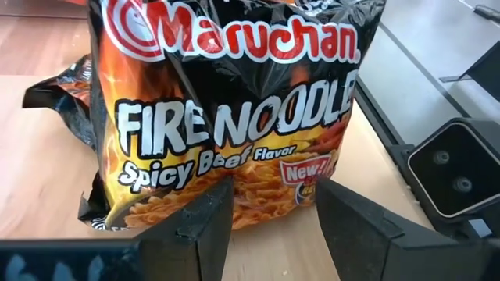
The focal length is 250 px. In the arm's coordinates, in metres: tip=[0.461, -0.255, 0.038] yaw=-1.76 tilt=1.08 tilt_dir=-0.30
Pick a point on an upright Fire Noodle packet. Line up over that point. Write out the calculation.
Upright Fire Noodle packet: pixel (234, 117)
Spot straight below the gripper: (275, 186)
Error right in the image ~ -0.023 m
Error up in the image ~ 0.008 m
Image right, in the arm's axes = (cos(yaw), sin(yaw)) = (cos(-1.76), sin(-1.76)) = (-0.188, -0.982)
Image up, in the arm's axes = (-sin(yaw), cos(yaw)) = (0.982, -0.188)
Move = error right * image right + error up * image up = -0.023 * (-0.188, -0.982) + 0.008 * (0.982, -0.188) = (0.012, 0.021) m
New position = tip + move = (0.461, -0.255) + (0.012, 0.021) = (0.473, -0.234) m
Distance to move = sqrt(0.012**2 + 0.021**2) = 0.024 m
Lined up before moving (within 0.02 m)? 0.024 >= 0.02, so no
